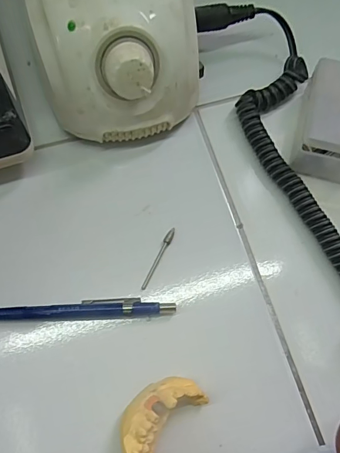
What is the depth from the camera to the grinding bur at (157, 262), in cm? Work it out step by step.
Opposite edges: (174, 228), (140, 289)
Physical size across the line of sight ≈ 4.6 cm
Apparent size = √((174 − 140)² + (289 − 228)²) = 70 px
Focal length ≈ 390 px
Distance from the camera = focal length × physical size / apparent size = 390 × 4.6 / 70 = 25.6 cm
